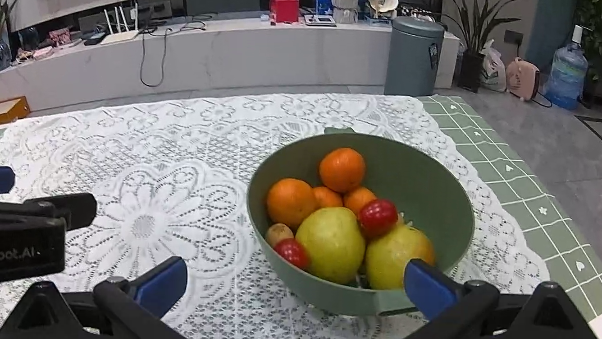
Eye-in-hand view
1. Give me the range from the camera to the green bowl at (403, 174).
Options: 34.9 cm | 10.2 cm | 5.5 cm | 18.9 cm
34.9 cm
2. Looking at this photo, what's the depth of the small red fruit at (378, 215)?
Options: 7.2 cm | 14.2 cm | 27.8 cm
27.8 cm
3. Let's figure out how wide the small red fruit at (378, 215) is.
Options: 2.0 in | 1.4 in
1.4 in
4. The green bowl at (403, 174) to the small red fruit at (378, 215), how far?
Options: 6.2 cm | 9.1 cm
9.1 cm
